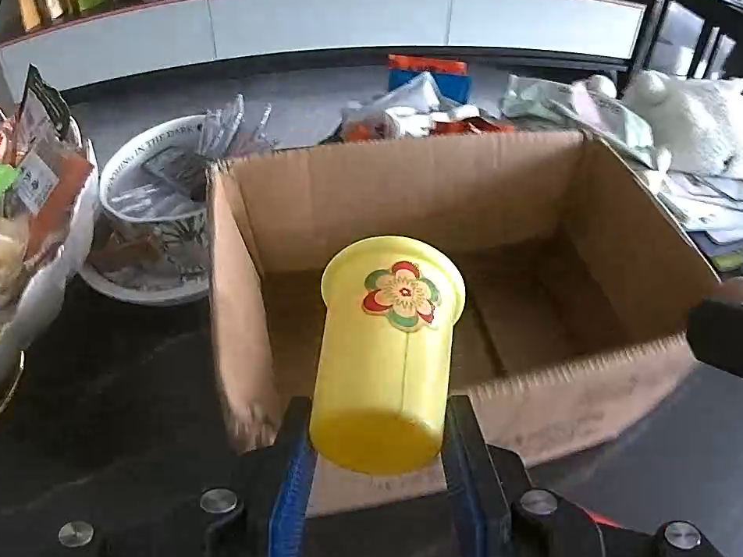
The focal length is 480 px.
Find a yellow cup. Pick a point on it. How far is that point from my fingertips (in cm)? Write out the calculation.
Where the fingertips would meet: pixel (376, 412), depth ≈ 13.1 cm
Yellow cup: pixel (391, 292), depth ≈ 12.0 cm
Forward = object depth − fingertip depth = 12.0 − 13.1 = -1.1 cm
Right of the fingertips ≈ 0.4 cm
Down from the fingertips ≈ -3.3 cm
Distance = √(forward² + right² + down²) = √((-1.1)² + 0.4² + (-3.3)²) = 3.5 cm
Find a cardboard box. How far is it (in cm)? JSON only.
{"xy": [581, 278], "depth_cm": 30.5}
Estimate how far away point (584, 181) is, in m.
0.281
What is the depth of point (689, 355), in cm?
19.0
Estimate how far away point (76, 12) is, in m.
0.996
